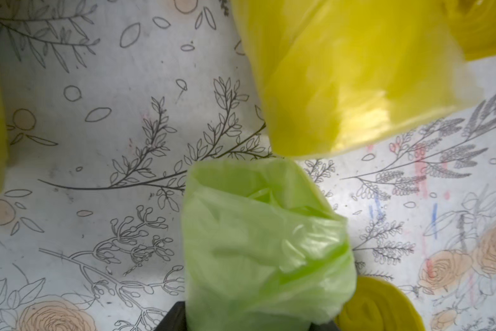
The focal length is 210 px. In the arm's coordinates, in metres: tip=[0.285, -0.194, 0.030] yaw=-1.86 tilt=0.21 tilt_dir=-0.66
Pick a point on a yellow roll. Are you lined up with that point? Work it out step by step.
Yellow roll: at (379, 321)
Where the gripper would land: (242, 308)
Gap right in the picture ≈ 0.057 m
Gap up in the picture ≈ -0.002 m
Picture right, in the arm's axes = (cos(yaw), sin(yaw)) = (cos(-1.86), sin(-1.86)) = (-0.285, -0.958)
Picture up, in the arm's axes = (-sin(yaw), cos(yaw)) = (0.958, -0.285)
Move = gap right × picture right + gap up × picture up = 0.057 × (-0.285, -0.958) + (-0.002) × (0.958, -0.285) = (-0.018, -0.054) m
New position = tip + move = (0.285, -0.194) + (-0.018, -0.054) = (0.267, -0.248) m
Distance to move = √((-0.018)² + (-0.054)²) = 0.057 m
Lined up (within 0.02 m)? 0.057 ≥ 0.02, so no
